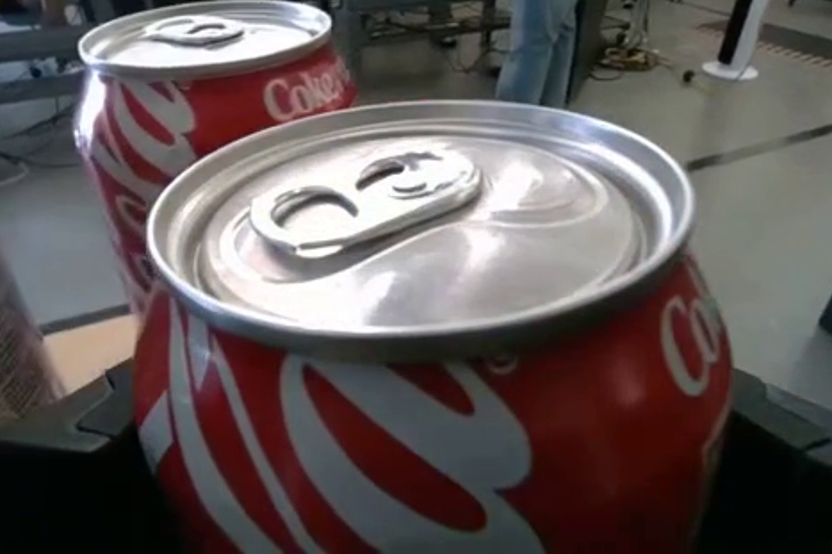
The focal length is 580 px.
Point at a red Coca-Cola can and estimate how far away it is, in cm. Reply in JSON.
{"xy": [433, 360], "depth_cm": 5.1}
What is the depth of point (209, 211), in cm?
7.6
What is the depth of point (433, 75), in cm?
354.2
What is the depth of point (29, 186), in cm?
242.6
